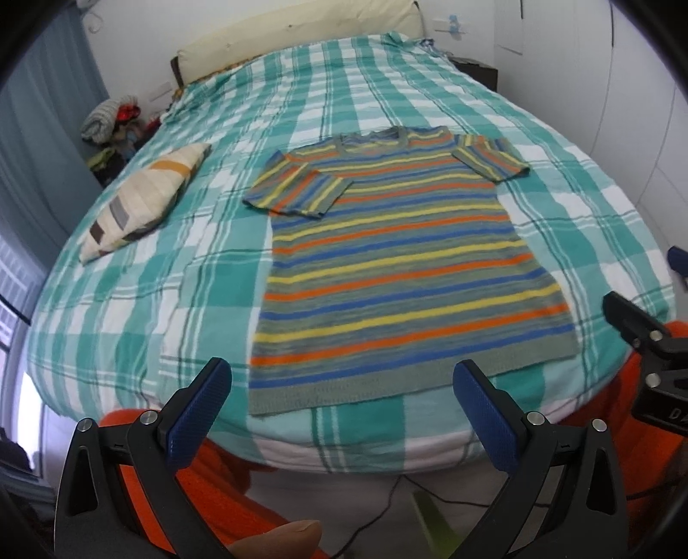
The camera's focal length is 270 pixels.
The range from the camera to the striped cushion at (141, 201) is 46.0 cm.
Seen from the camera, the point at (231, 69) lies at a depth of 112.5 cm.
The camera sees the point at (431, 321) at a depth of 27.5 cm.
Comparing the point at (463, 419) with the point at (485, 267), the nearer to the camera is the point at (463, 419).
